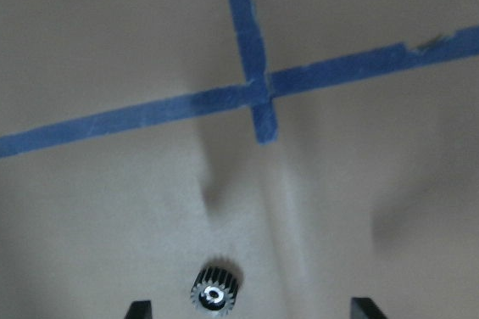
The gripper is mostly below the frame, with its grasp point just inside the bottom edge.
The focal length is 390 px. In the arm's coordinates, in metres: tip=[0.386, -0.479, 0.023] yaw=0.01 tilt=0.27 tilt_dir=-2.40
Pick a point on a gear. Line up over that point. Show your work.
Gear: at (216, 289)
Going straight down, the gripper lands at: (258, 274)
Error right in the image: about -0.019 m
Error up in the image: about -0.006 m
Image right, in the arm's axes = (cos(yaw), sin(yaw)) = (cos(0.01), sin(0.01)) = (1.000, 0.010)
Image up, in the arm's axes = (-sin(yaw), cos(yaw)) = (-0.010, 1.000)
Move = error right * image right + error up * image up = -0.019 * (1.000, 0.010) + (-0.006) * (-0.010, 1.000) = (-0.019, -0.006) m
New position = tip + move = (0.386, -0.479) + (-0.019, -0.006) = (0.367, -0.485) m
Length of the move = sqrt((-0.019)^2 + (-0.006)^2) = 0.01992 m
Lined up before moving (within 0.02 m)? 0.01992 < 0.02, so yes
